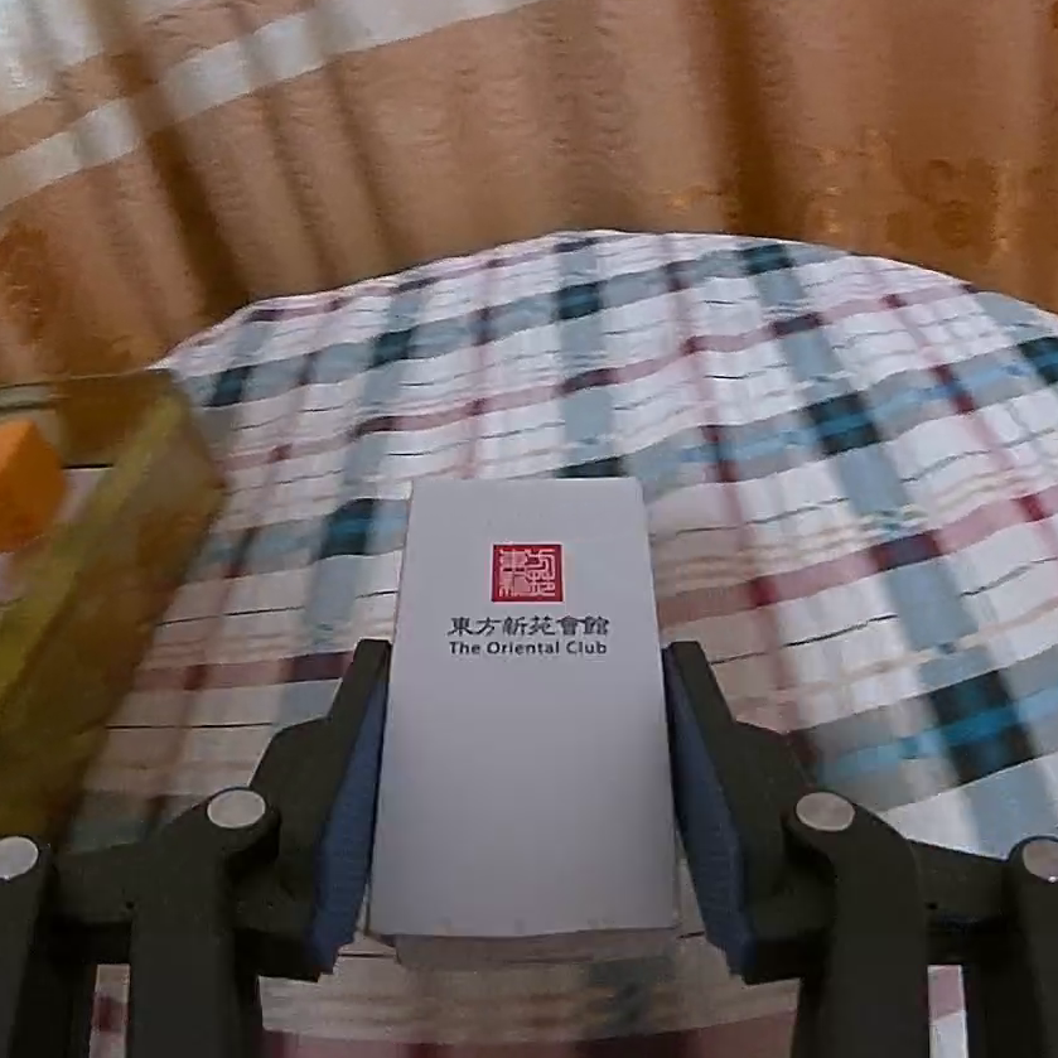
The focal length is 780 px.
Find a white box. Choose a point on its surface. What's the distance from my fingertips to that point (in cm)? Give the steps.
Where the fingertips would meet: at (530, 674), depth ~ 12.9 cm
White box: at (525, 825), depth ~ 9.3 cm
Forward = object depth - fingertip depth = 9.3 - 12.9 = -3.6 cm
Right of the fingertips ~ -0.1 cm
Down from the fingertips ~ 1.1 cm
Straight-line distance = sqrt(forward**2 + right**2 + down**2) = sqrt((-3.6)**2 + (-0.1)**2 + 1.1**2) = 3.8 cm
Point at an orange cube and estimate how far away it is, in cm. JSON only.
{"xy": [6, 483], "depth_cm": 25.2}
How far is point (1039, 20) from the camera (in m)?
0.356
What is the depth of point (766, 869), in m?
0.069
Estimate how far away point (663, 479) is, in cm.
23.2
